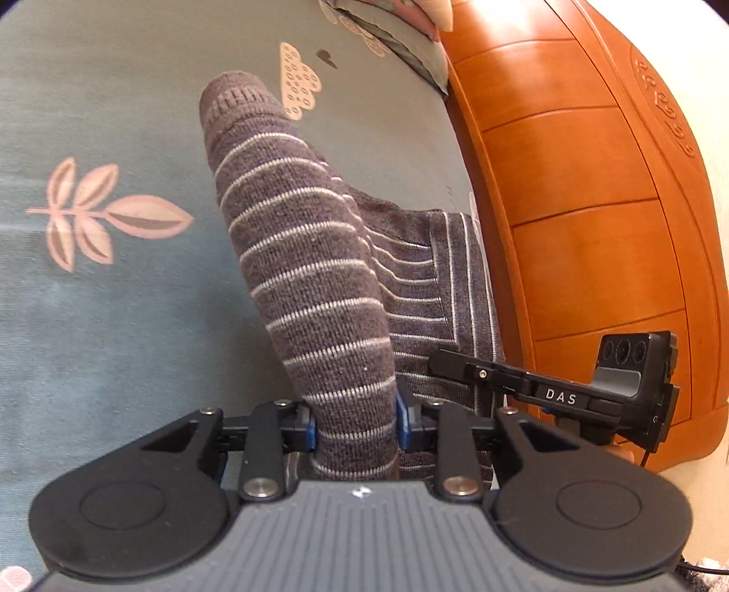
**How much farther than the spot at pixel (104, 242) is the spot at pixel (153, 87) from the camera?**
3.1 cm.

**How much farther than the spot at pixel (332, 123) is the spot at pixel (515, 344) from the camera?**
29.8 cm.

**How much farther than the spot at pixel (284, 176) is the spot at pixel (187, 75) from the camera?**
12.2 cm.

